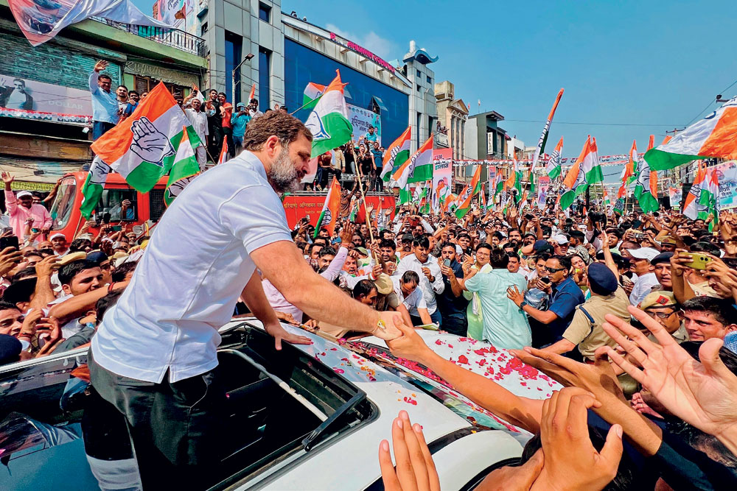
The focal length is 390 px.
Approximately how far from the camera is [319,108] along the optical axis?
711cm

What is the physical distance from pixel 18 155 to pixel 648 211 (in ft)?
72.9

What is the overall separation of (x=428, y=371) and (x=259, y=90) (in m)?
21.3

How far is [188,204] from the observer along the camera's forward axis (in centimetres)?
153

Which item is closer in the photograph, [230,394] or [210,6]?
[230,394]

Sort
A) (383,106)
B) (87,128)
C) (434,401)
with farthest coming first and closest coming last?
1. (383,106)
2. (87,128)
3. (434,401)

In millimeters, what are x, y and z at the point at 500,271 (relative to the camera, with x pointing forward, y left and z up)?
(4461, -1492, -293)

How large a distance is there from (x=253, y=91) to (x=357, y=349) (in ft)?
50.1

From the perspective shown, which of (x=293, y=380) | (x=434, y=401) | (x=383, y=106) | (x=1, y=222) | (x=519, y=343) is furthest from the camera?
(x=383, y=106)

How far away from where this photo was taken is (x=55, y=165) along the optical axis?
14625 millimetres

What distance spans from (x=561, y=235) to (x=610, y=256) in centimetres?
216

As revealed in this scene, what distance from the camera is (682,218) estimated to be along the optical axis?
12.6 meters

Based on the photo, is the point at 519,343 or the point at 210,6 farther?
the point at 210,6

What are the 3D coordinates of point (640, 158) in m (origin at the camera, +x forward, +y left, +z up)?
(16.64, -11.49, 3.68)

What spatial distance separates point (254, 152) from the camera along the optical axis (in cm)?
179

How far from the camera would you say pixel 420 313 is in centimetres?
485

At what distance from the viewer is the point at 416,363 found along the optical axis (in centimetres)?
226

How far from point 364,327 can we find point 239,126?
47.7ft

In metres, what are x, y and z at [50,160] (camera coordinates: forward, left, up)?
(14.49, 11.72, 3.15)

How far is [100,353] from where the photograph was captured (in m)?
1.60

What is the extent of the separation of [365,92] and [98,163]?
84.5 feet

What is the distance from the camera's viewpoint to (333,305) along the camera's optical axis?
58.7 inches

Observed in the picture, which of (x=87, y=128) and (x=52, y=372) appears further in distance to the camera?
(x=87, y=128)
